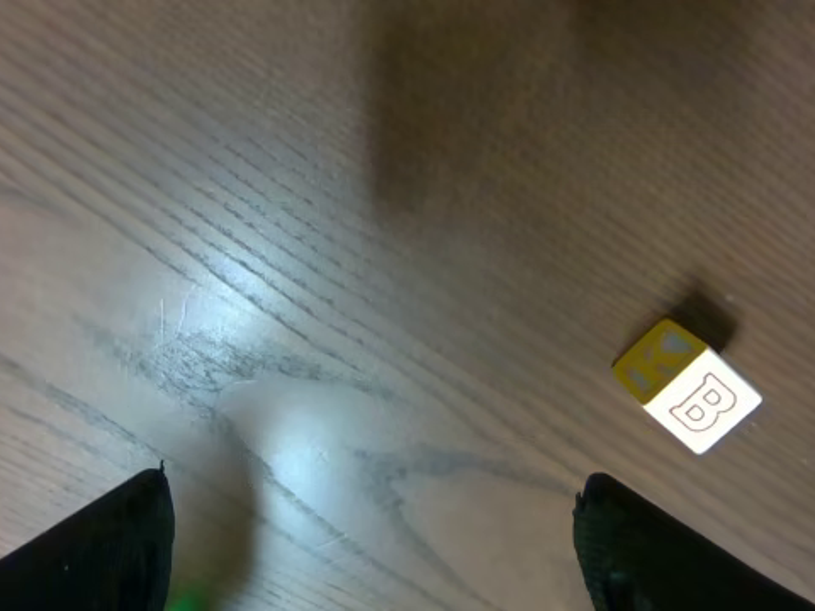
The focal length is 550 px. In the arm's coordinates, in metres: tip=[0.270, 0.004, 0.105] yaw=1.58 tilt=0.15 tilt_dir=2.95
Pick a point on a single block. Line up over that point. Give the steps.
Single block: at (690, 389)
Spot straight below the gripper: (363, 302)
Error right in the image ~ 0.110 m
Error up in the image ~ -0.020 m
Image right, in the arm's axes = (cos(yaw), sin(yaw)) = (cos(1.58), sin(1.58)) = (-0.009, 1.000)
Image up, in the arm's axes = (-sin(yaw), cos(yaw)) = (-1.000, -0.009)
Move = error right * image right + error up * image up = 0.110 * (-0.009, 1.000) + (-0.020) * (-1.000, -0.009) = (0.019, 0.110) m
Goal = tip + move = (0.270, 0.004) + (0.019, 0.110) = (0.289, 0.114) m
Length of the move = sqrt(0.019**2 + 0.110**2) = 0.112 m
Lined up already (within 0.02 m)? 0.112 >= 0.02, so no
